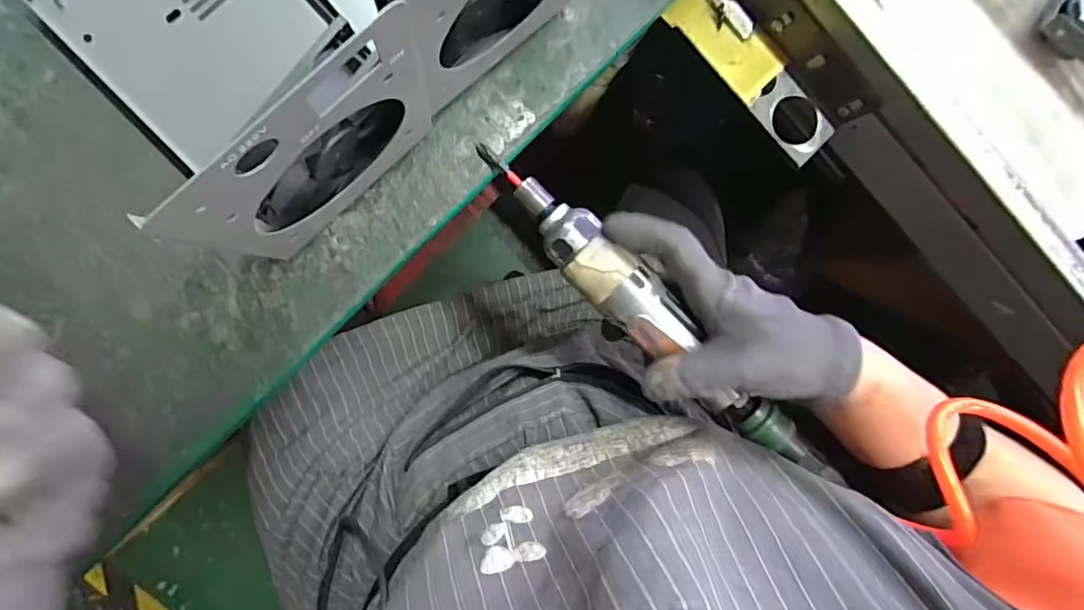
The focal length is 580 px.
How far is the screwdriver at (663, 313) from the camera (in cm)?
34.1
